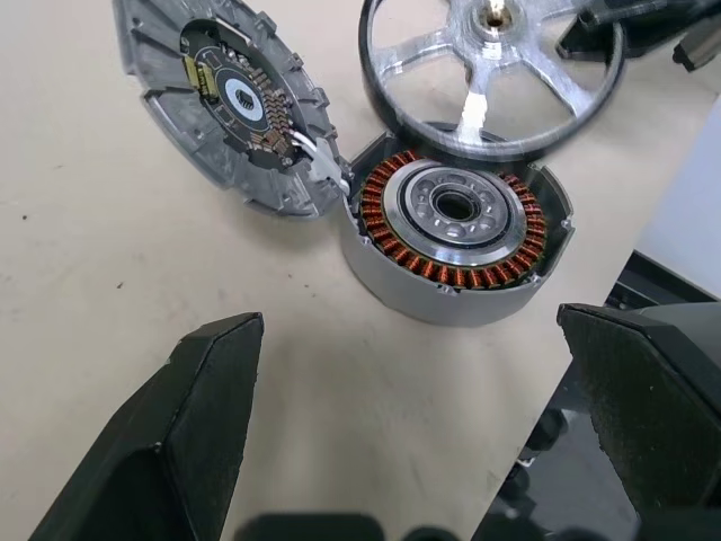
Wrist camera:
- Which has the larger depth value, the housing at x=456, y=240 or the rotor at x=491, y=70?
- The rotor
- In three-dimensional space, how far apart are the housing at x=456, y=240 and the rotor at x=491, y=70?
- Approximately 8.7 centimetres
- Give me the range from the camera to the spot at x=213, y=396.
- Approximately 7.5 centimetres
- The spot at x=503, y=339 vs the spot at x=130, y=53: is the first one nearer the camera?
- No
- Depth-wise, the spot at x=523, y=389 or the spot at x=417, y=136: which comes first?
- The spot at x=523, y=389
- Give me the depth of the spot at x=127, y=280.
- Approximately 15.8 centimetres
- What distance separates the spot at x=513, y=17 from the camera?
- Approximately 18.0 centimetres
